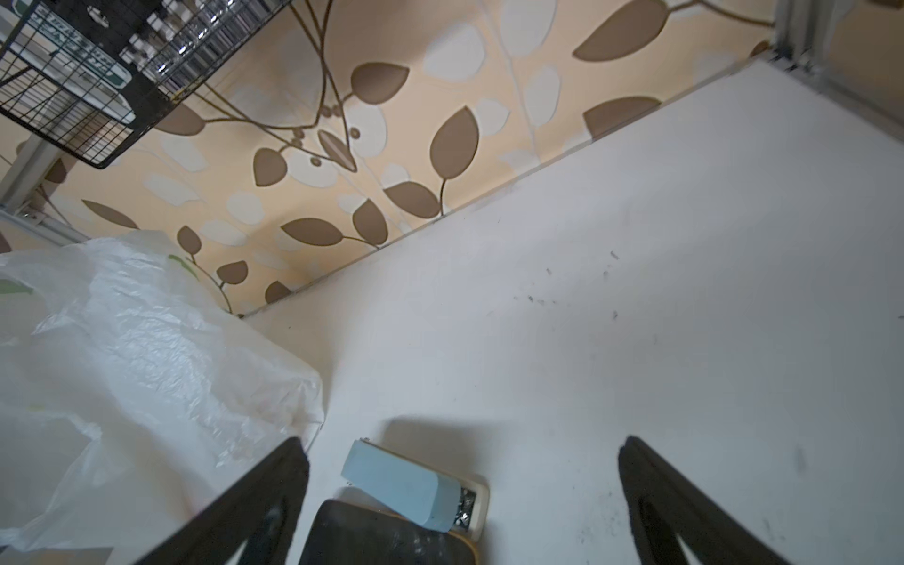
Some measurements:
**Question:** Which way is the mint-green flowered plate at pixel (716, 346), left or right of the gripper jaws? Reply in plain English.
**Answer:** I can't spot any mint-green flowered plate.

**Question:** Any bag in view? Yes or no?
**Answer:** yes

